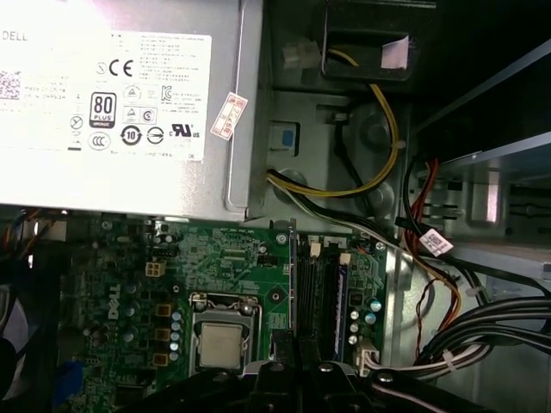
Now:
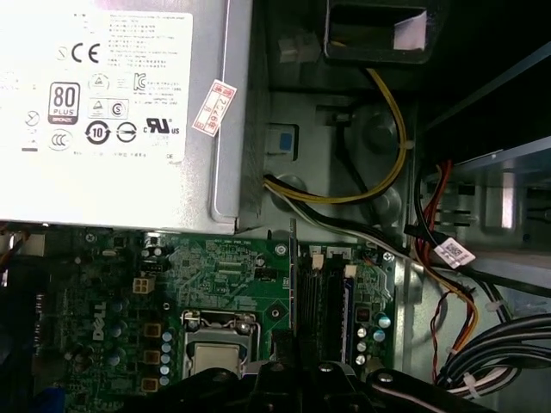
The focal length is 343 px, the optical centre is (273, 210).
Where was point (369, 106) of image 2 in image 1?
[366, 106]
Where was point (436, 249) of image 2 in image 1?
[420, 239]
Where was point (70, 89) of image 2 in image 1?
[108, 99]
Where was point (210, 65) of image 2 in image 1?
[226, 80]
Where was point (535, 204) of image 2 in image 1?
[517, 200]
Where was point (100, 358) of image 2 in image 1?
[115, 335]
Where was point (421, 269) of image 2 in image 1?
[410, 258]
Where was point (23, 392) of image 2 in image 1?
[50, 361]
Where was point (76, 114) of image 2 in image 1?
[113, 120]
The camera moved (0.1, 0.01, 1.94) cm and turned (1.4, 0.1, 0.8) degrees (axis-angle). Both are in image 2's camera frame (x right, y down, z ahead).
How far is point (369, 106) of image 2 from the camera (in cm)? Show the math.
Match in image 1: (366, 106)
Lens distortion: small
Without the rotation = (366, 106) rotated by (-1.4, -0.1, -0.8) degrees = (363, 114)
Parallax in y = 114 - 106 = 8 px, too small to triangulate
Depth ≈ 24.5 cm
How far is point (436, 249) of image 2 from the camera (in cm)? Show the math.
Match in image 1: (420, 239)
Lens distortion: small
Without the rotation = (420, 239) rotated by (-1.4, -0.1, -0.8) degrees = (420, 245)
Parallax in x = 420 - 436 = -16 px
Pixels from centre = 420 - 273 = 147 px
Depth = (focal length × move right - pixels from centre × move ahead) / parallax = (343 × 0.1 - 147 × 1.94) / (-16) = (34.3 - 285.18) / (-16) = -250.88 / (-16) = 15.7 cm
